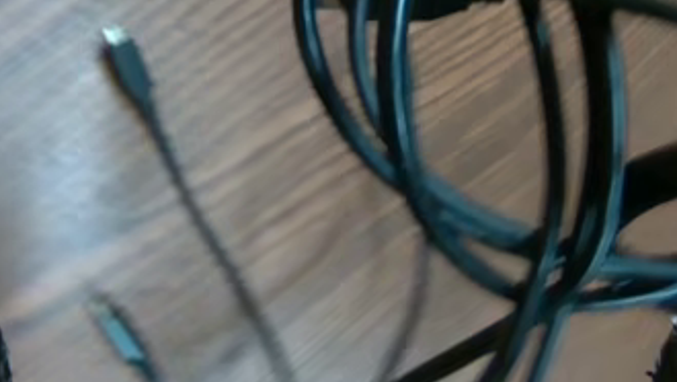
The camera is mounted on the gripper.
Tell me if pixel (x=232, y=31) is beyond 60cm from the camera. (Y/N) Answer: N.
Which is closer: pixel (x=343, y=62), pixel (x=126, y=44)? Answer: pixel (x=126, y=44)
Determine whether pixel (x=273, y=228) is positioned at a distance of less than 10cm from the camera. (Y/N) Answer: N.
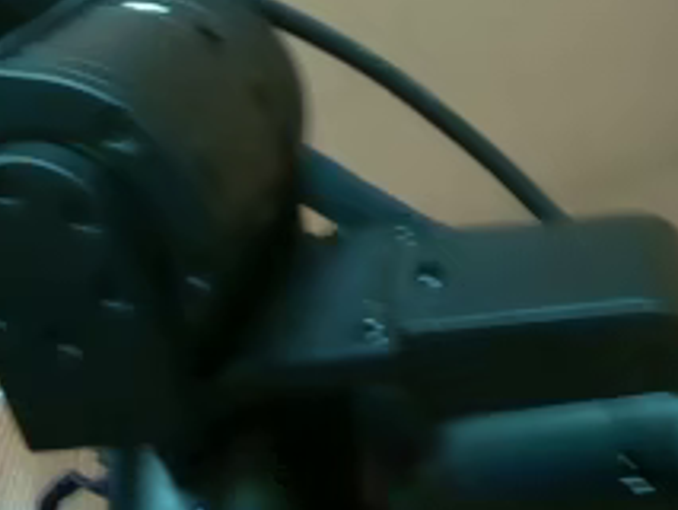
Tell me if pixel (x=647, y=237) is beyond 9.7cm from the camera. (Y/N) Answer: Y.
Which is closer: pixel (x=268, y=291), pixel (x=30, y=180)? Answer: pixel (x=30, y=180)
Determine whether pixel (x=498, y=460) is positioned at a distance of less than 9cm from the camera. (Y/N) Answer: N.
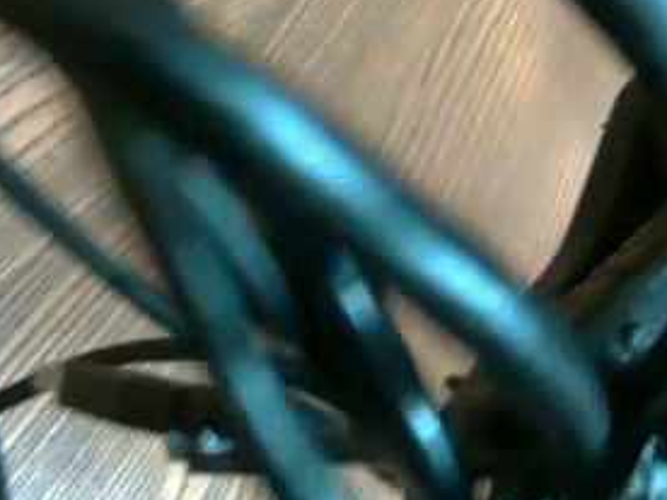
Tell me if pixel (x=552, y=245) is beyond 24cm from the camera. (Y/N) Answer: Y.
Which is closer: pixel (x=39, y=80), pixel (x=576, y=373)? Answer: pixel (x=576, y=373)
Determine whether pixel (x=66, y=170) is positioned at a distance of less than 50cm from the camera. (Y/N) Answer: Y.
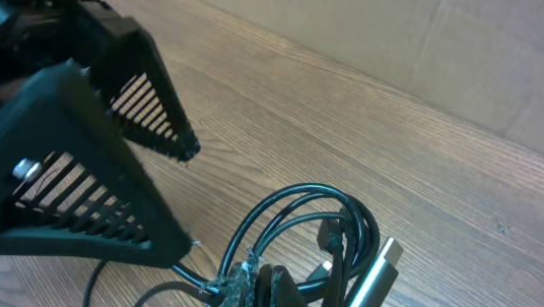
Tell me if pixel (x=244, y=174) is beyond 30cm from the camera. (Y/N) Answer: Y.
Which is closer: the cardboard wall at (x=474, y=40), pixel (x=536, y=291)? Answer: pixel (x=536, y=291)
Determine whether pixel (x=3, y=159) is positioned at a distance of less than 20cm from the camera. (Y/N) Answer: Y.
